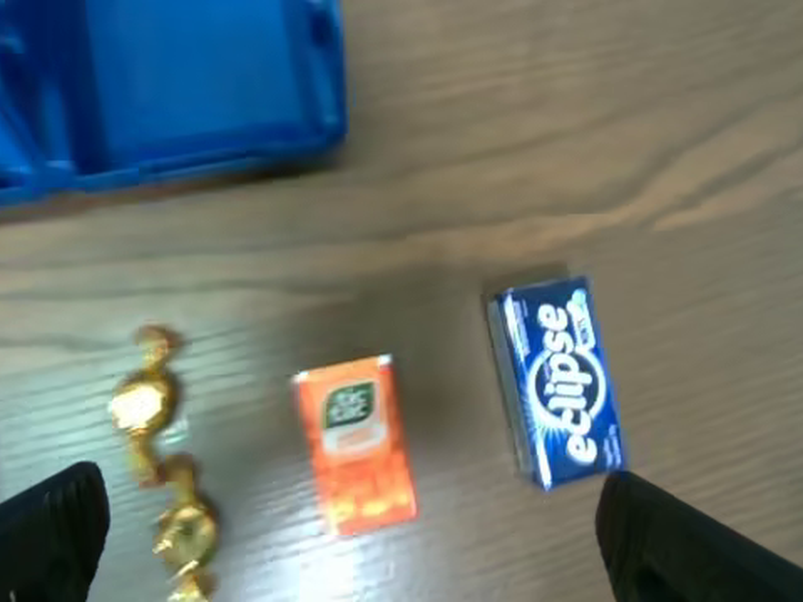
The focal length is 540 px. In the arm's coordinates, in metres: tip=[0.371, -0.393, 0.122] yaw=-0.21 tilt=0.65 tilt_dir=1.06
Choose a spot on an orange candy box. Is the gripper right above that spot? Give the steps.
Orange candy box: pixel (357, 442)
Going straight down, the gripper lands at: (292, 436)
Error right in the picture ~ 0.024 m
Error up in the picture ~ -0.001 m
Picture right, in the arm's axes = (cos(yaw), sin(yaw)) = (cos(-0.21), sin(-0.21)) = (0.978, -0.208)
Picture up, in the arm's axes = (-sin(yaw), cos(yaw)) = (0.208, 0.978)
Move = error right * picture right + error up * picture up = 0.024 * (0.978, -0.208) + (-0.001) * (0.208, 0.978) = (0.023, -0.006) m
Target = tip + move = (0.371, -0.393) + (0.023, -0.006) = (0.394, -0.399) m
Length of the move = sqrt(0.023**2 + (-0.006)**2) = 0.024 m
Lined up (within 0.02 m)? 0.024 >= 0.02, so no
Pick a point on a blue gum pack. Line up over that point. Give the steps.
Blue gum pack: pixel (557, 385)
Going straight down, the gripper lands at: (292, 436)
Error right in the picture ~ 0.100 m
Error up in the picture ~ 0.022 m
Picture right, in the arm's axes = (cos(yaw), sin(yaw)) = (cos(-0.21), sin(-0.21)) = (0.978, -0.208)
Picture up, in the arm's axes = (-sin(yaw), cos(yaw)) = (0.208, 0.978)
Move = error right * picture right + error up * picture up = 0.100 * (0.978, -0.208) + 0.022 * (0.208, 0.978) = (0.102, 0.001) m
Target = tip + move = (0.371, -0.393) + (0.102, 0.001) = (0.473, -0.392) m
Length of the move = sqrt(0.102**2 + 0.001**2) = 0.102 m
Lined up before moving (within 0.02 m)? 0.102 >= 0.02, so no
